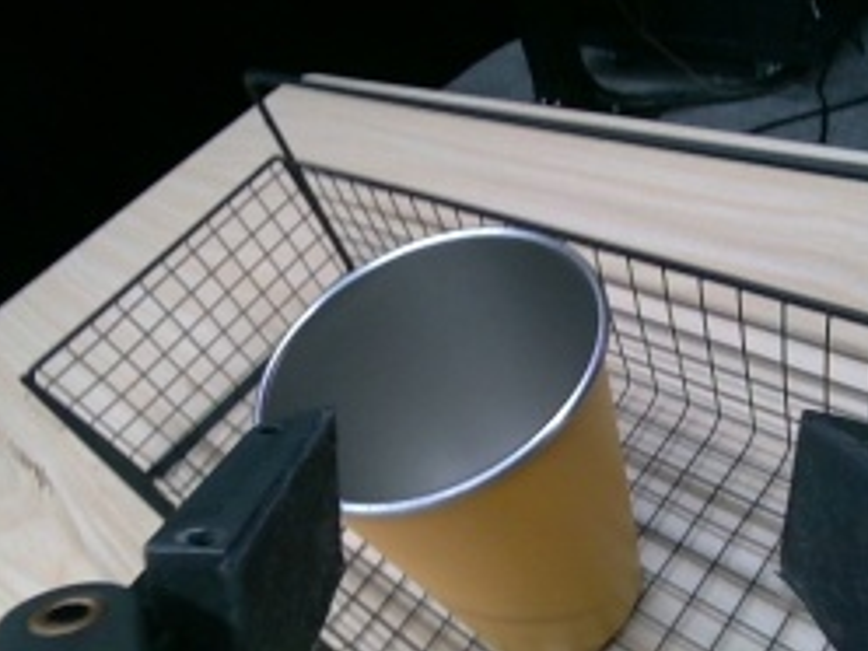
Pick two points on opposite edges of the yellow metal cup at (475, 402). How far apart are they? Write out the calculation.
Physical size ≈ 12.2 cm
Endpoints: (365, 270), (636, 595)
Apparent size = sqrt((636 - 365)^2 + (595 - 270)^2) = 423 px
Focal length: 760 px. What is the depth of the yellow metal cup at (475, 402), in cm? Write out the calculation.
Depth = focal length * physical size / apparent size = 760 * 12.2 / 423 = 21.9 cm
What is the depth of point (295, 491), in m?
0.080
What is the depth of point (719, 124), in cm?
149.9
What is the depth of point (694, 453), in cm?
26.7
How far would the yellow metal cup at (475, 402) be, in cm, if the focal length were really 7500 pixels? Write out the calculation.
Depth = focal length * physical size / apparent size = 7500 * 12.2 / 423 = 216.3 cm
